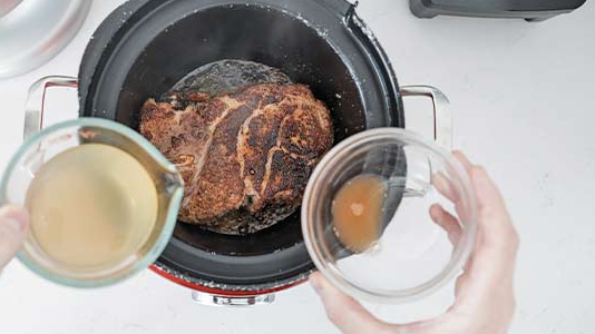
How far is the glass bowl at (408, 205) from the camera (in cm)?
63.7
